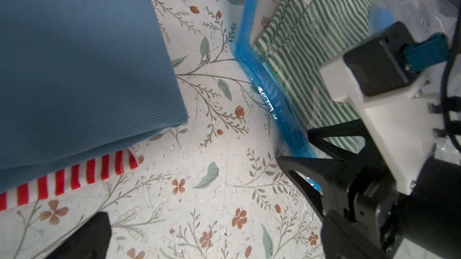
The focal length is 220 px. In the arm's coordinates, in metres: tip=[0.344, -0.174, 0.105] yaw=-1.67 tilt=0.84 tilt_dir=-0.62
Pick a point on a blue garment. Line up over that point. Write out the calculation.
Blue garment: at (43, 81)
Where the gripper would land: (161, 192)
Gap right in the picture: about -0.078 m
Gap up in the picture: about 0.063 m
Picture right, in the arm's axes = (cos(yaw), sin(yaw)) = (cos(-1.67), sin(-1.67)) = (-0.099, -0.995)
Picture up, in the arm's axes = (-sin(yaw), cos(yaw)) = (0.995, -0.099)
Move = gap right * picture right + gap up * picture up = -0.078 * (-0.099, -0.995) + 0.063 * (0.995, -0.099) = (0.070, 0.071) m
New position = tip + move = (0.344, -0.174) + (0.070, 0.071) = (0.414, -0.103) m
Distance to move = sqrt(0.070^2 + 0.071^2) = 0.100 m
Lined up before moving (within 0.02 m)? 0.100 >= 0.02, so no
